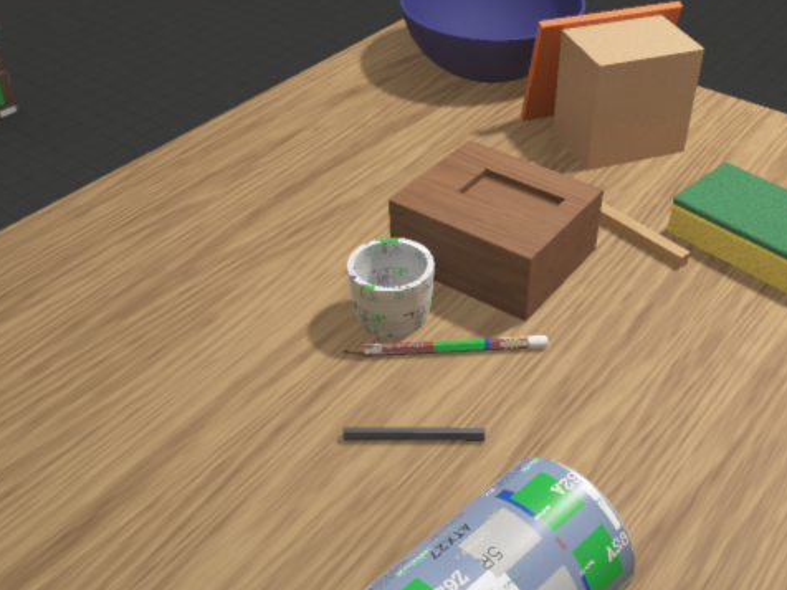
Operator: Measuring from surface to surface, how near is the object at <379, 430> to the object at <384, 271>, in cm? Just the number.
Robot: 7.6
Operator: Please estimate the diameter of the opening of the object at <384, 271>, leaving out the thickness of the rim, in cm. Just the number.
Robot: 4.6
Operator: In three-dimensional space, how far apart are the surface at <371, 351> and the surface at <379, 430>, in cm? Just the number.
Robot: 6.5
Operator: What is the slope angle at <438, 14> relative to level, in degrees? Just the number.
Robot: 56
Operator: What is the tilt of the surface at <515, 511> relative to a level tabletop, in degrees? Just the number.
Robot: 10
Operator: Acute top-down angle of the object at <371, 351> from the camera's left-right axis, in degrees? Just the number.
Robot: 2
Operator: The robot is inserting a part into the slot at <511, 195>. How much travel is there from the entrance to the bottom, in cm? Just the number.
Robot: 0.6
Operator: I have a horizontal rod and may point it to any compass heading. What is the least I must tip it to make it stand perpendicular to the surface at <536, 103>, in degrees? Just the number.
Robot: 14
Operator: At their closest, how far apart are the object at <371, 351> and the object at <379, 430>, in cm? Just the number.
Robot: 5.8
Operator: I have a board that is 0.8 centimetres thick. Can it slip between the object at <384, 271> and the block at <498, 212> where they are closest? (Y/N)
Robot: Y.
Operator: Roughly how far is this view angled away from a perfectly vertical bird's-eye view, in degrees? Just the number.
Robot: 50
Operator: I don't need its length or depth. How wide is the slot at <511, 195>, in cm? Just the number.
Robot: 3.5
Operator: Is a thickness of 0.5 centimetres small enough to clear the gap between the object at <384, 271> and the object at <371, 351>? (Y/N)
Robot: Y.
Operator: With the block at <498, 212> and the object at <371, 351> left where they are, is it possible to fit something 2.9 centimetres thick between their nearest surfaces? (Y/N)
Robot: N.
